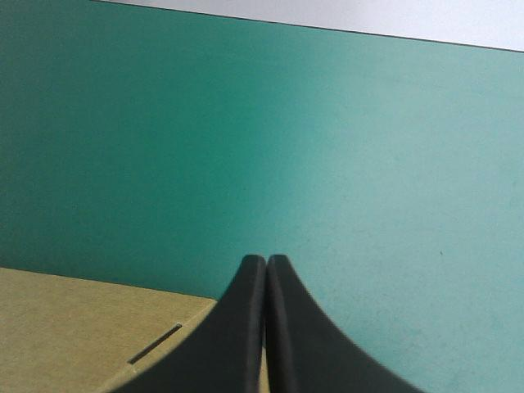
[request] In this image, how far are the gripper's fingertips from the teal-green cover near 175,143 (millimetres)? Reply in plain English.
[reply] The distance separating the teal-green cover near 175,143 from the fingertips is 318 millimetres.
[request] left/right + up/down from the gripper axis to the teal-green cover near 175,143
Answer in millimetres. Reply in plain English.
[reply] In the end effector's frame, pointing the fingers straight at the teal-green cover near 175,143 calls for a shift of 91 millimetres left and 42 millimetres down.
